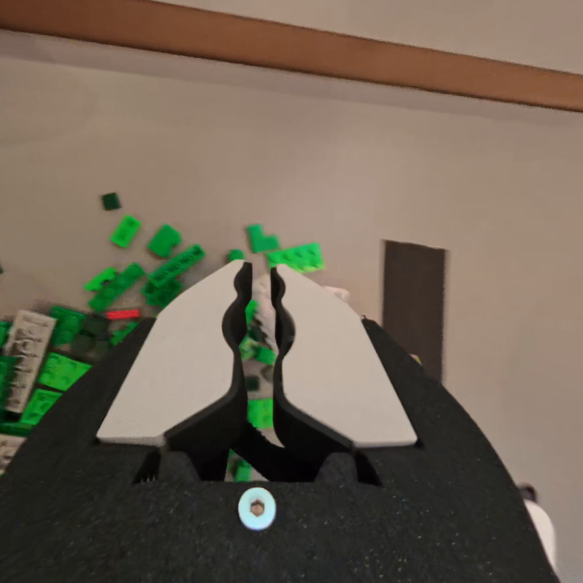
### Which of the spot at pixel (373, 146) and the spot at pixel (151, 195) is at the greater distance from the camera?
the spot at pixel (373, 146)

### I need to know which of the spot at pixel (376, 182) and the spot at pixel (174, 501) is farther from the camera.
the spot at pixel (376, 182)

### How far away does the spot at pixel (136, 7) sit from the point where this was shot, in cm? Roughly is fine. Say it as you would aloud.
fourteen centimetres

### How distant is the spot at pixel (72, 388) from the spot at pixel (136, 7), in cm? Roughly is fine. Say it as you would aloud.
seventeen centimetres

### Let me check the distance from the spot at pixel (151, 195) to the spot at pixel (174, 501). (in cm) Roughly is fine. Say it as you would aloud.
sixteen centimetres

### Measure the spot at pixel (373, 146) to the spot at pixel (111, 161), straight line. (in cm) Roughly is fine. Say it as you would aloud.
fifteen centimetres

### The spot at pixel (111, 161) vs the spot at pixel (72, 388): how much deeper into the scene is the first, in cm? Roughly is fine. Say it as you would aloud.
nine centimetres

